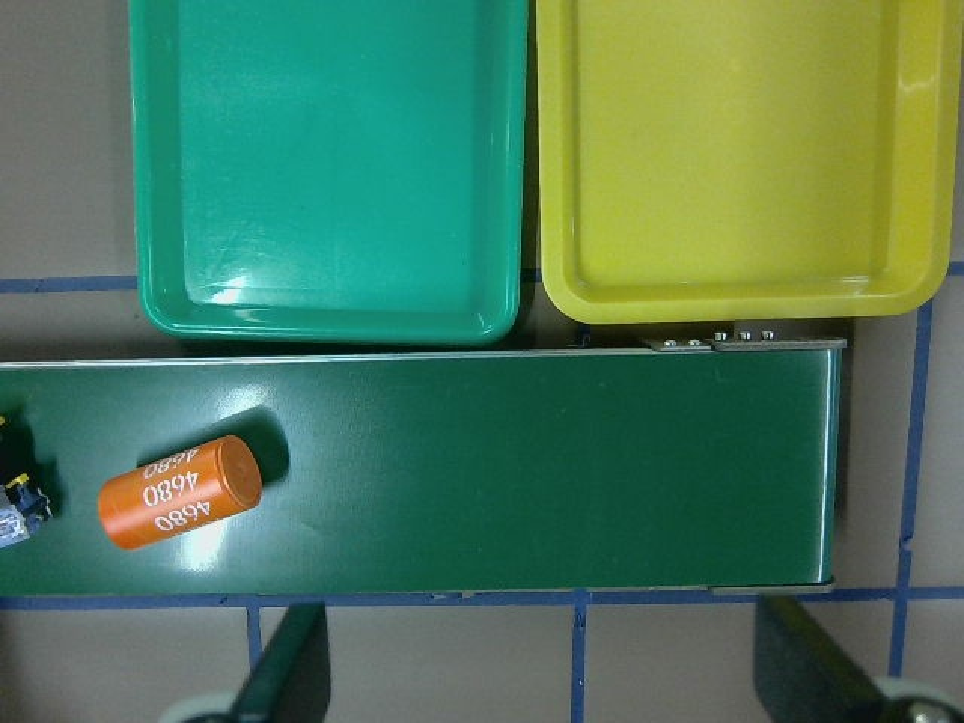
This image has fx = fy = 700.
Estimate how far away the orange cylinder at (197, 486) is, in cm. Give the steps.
Physical span ≈ 9.4 cm
Edges: (101, 522), (255, 465)
Span in the image = sqrt((255 - 101)^2 + (522 - 465)^2) = 164 px
Distance = focal length * physical span / span in the image = 700 * 9.4 / 164 = 40.1 cm
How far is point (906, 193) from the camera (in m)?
0.463
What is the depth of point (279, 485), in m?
0.439
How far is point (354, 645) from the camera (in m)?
0.528
